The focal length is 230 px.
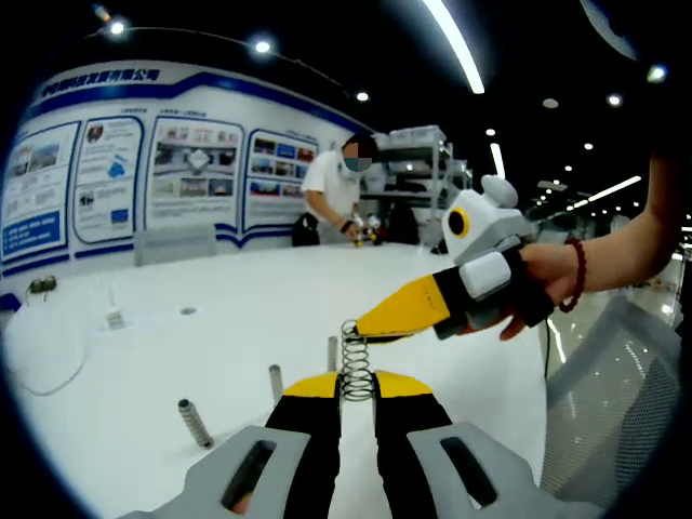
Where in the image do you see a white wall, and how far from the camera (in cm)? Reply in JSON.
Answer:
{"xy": [243, 106], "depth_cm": 177.7}

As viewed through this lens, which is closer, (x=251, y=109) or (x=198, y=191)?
(x=198, y=191)

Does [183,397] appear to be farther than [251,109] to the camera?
No

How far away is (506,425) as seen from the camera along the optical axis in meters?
0.159

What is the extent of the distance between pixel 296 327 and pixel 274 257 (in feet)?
2.186

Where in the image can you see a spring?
(357, 366)

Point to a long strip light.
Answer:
(461, 49)

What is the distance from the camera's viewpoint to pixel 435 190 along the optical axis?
2.069m

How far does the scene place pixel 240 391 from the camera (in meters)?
0.214

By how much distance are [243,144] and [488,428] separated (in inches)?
101.16

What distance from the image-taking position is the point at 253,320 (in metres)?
0.395

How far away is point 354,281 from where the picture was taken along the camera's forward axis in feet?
2.283

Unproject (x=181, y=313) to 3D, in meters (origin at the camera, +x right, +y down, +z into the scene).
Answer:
(-0.352, 0.100, 0.374)

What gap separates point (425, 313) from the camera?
4.62 inches

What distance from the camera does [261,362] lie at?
277 millimetres

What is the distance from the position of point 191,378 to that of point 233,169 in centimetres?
224.0

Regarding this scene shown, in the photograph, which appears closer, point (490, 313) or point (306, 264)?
point (490, 313)

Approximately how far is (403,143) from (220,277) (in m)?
2.448

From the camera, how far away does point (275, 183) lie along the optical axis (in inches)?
92.13

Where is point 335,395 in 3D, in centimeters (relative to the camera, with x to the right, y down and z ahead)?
(-0.6, 5.2, 8.0)

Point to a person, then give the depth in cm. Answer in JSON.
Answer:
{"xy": [330, 195], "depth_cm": 148.1}
